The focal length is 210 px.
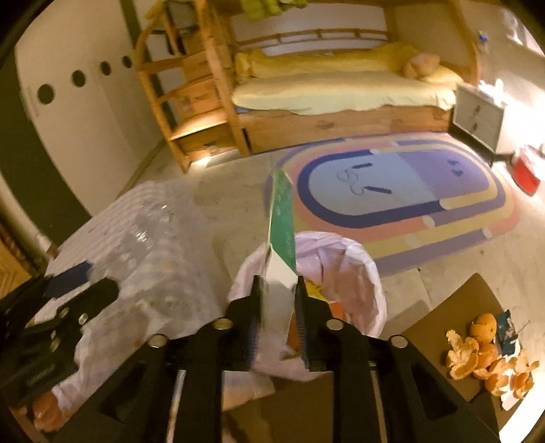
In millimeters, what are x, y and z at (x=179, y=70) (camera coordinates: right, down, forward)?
(-1148, -1869, 1972)

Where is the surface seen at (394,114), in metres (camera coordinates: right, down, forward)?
(0.774, -0.694, 1.088)

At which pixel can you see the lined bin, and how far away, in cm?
[343,259], 38.8 cm

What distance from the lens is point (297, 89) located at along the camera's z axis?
1040 mm

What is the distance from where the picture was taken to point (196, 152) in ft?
4.720

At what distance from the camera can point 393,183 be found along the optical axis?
0.866 m

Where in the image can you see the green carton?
(282, 217)

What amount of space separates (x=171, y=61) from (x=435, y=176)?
1960mm

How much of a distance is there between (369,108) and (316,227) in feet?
2.853

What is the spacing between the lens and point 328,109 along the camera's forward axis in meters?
1.090

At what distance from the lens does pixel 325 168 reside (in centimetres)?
104.7

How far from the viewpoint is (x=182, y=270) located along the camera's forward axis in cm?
30.1

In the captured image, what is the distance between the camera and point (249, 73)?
5.300 ft

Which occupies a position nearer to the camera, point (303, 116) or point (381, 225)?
point (381, 225)

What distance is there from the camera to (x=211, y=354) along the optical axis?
6.2 cm

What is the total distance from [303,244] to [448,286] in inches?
20.98

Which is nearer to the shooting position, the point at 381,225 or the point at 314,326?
the point at 314,326

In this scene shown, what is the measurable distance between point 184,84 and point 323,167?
52.87 inches
